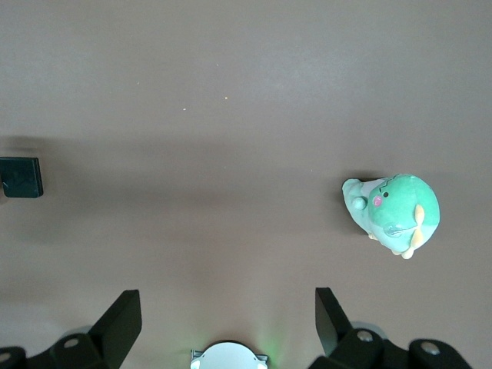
Q: lateral offset of the plush from the gripper fingers? No need to be exact. Reply in plain English.
A: For the plush: 0.23 m to the right.
Q: Tell me whether the jaws would still fall short of the plush once pushed 0.5 m along their axis. Yes or no?
A: No
